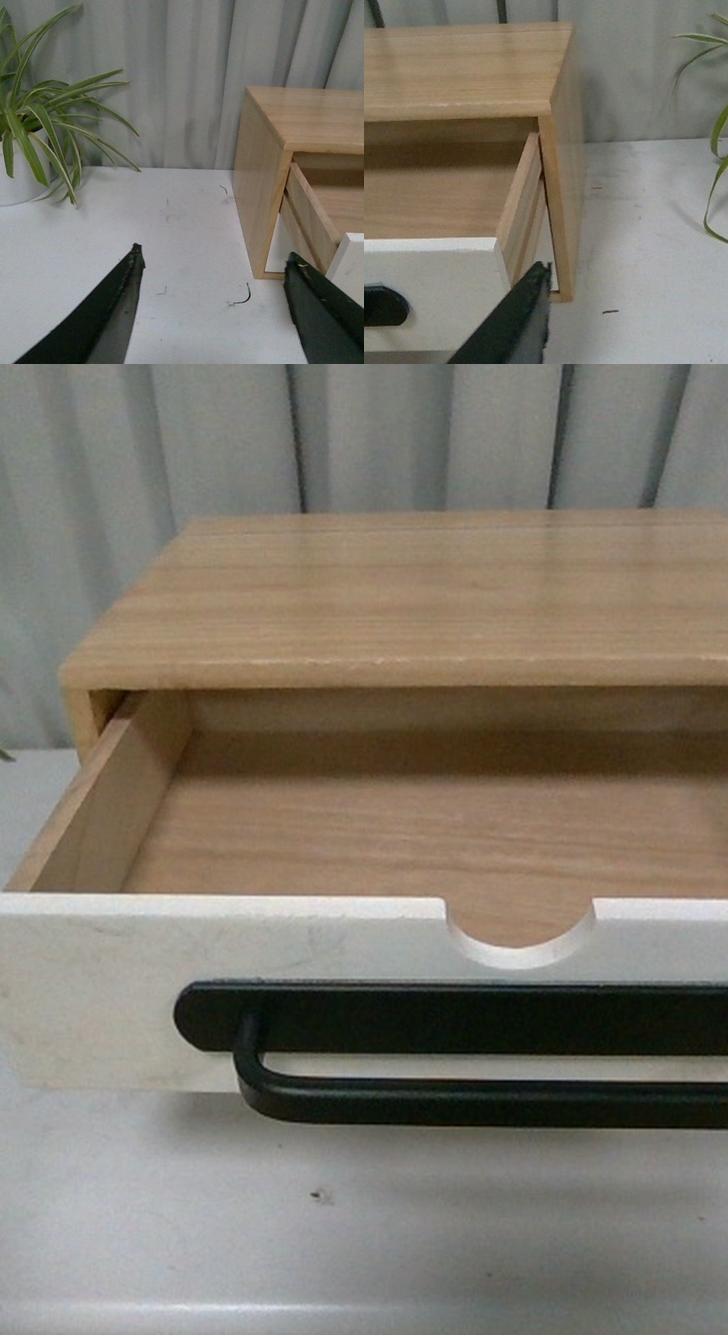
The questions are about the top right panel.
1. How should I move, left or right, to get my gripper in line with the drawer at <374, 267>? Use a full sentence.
To grasp the drawer at <374, 267>, the jaws have to slide left.
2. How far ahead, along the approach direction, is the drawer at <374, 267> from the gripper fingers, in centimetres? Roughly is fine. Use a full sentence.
Projected onto the approach axis, the distance from the fingertips to the drawer at <374, 267> comes to 9 centimetres.
